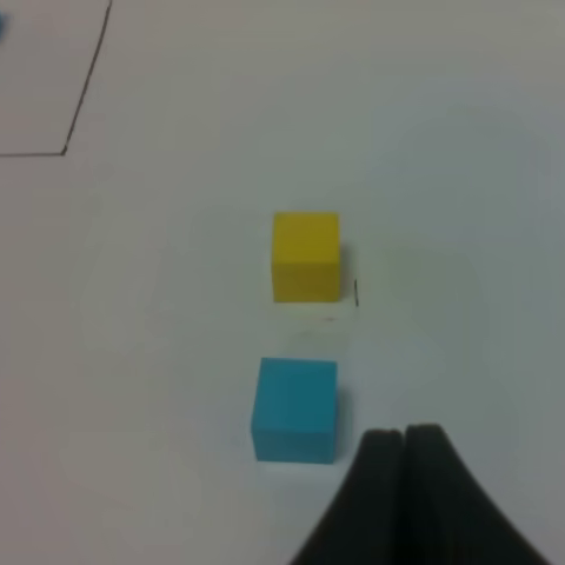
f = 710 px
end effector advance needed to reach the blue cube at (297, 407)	20.3 cm
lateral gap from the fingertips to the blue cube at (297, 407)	left by 3.9 cm
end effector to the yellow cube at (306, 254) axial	28.8 cm
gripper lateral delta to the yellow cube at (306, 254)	left by 3.9 cm
